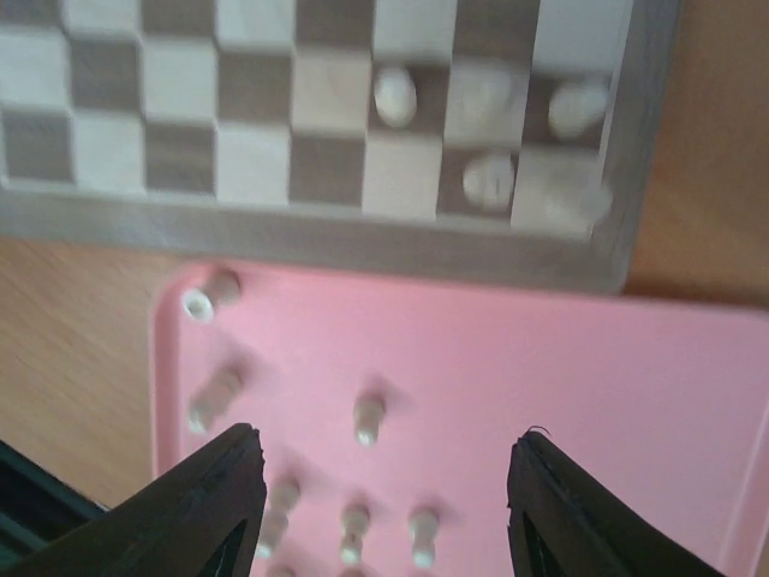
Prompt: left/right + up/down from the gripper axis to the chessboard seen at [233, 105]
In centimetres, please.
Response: left 6.4 cm, up 5.6 cm

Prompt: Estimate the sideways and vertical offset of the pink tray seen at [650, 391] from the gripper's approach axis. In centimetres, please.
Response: right 12.6 cm, down 7.2 cm

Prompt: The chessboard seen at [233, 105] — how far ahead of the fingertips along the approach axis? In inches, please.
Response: ~5.0 in

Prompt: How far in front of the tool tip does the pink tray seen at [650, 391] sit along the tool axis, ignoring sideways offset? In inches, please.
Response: ~4.5 in

